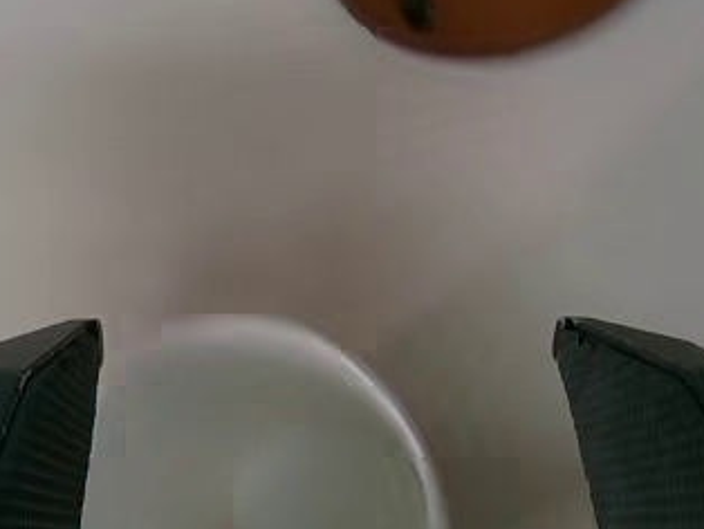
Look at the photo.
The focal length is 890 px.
**Question:** From where the camera is, is the surface at (471, 68) the more distant one compared to the surface at (12, 406)? (Y/N)
**Answer:** Y.

**Question:** Who's closer to the camera, the surface at (597, 400) or the surface at (536, 16)?
**Answer:** The surface at (597, 400).

**Question:** Tell me the distance from the camera to the surface at (469, 25). Report lengths in inches.
**Answer:** About 10.2 inches.

**Question:** Give an estimate of the distance between the surface at (471, 68) and the surface at (357, 36). Report lengths in inches.
**Answer:** About 1.4 inches.

**Question:** For this image, determine the depth of the surface at (380, 52). Report lengths in inches.
**Answer:** About 10.6 inches.

